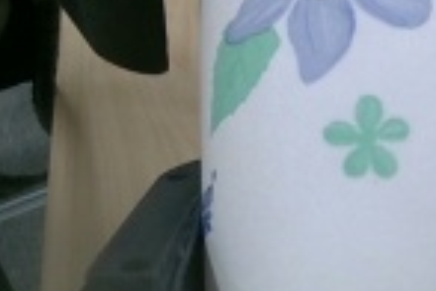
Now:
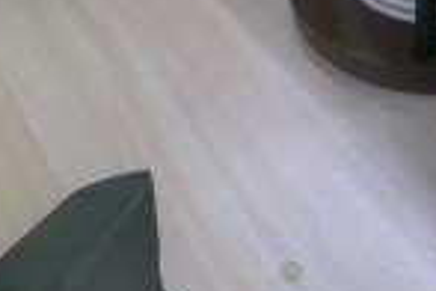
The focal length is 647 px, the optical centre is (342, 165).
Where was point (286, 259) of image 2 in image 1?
out of view
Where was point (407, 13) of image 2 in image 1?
out of view
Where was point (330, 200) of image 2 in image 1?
out of view
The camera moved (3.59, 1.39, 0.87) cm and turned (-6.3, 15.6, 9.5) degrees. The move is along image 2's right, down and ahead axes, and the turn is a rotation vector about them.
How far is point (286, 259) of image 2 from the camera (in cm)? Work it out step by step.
Same point in image 1: out of view, so can't triangulate
Depth ≈ 17.7 cm
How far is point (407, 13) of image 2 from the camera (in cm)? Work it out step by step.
Same point in image 1: out of view, so can't triangulate
Depth ≈ 20.5 cm
